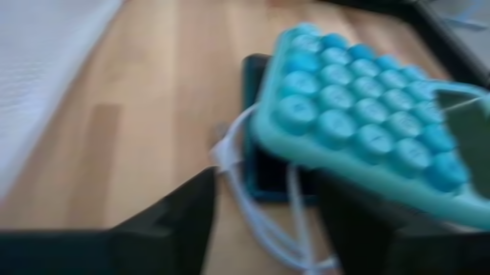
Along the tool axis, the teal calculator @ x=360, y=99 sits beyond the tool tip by 4.0 centimetres.
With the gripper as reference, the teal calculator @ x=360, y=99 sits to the right.
